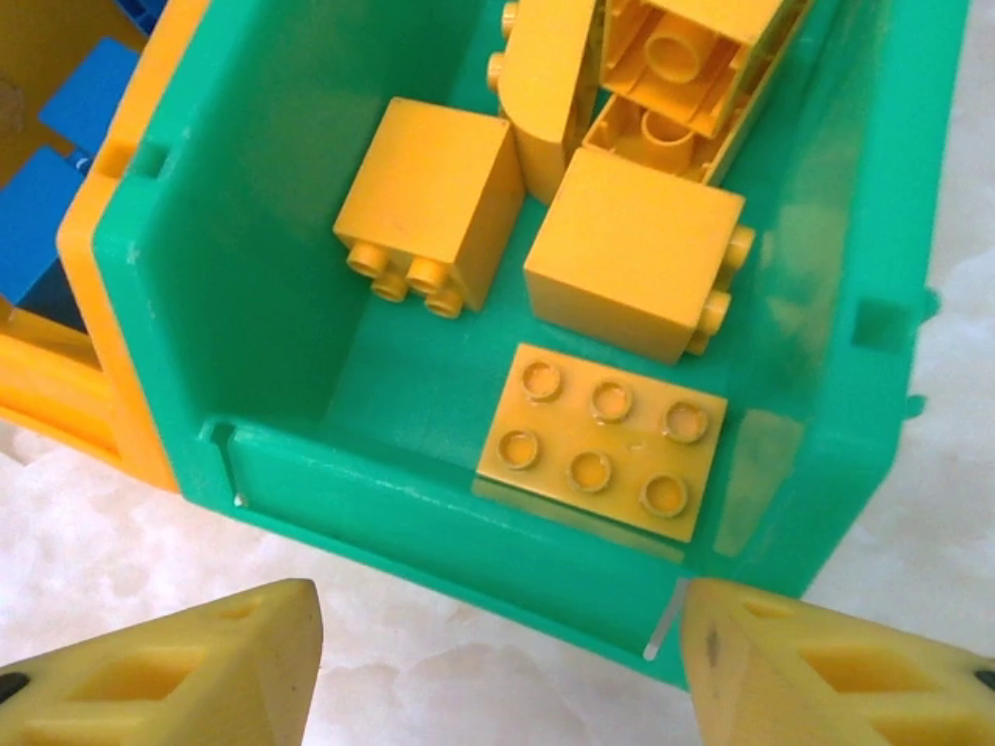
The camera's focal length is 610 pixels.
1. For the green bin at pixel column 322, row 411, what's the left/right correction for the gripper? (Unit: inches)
Left 1.9in
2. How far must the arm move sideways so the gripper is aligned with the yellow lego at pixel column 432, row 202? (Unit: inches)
Left 0.6in
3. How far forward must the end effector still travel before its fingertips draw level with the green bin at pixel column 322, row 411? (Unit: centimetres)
7.5cm
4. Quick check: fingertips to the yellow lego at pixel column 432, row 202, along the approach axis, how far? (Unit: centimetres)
7.7cm
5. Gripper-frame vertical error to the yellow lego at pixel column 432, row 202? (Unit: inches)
Up 1.9in
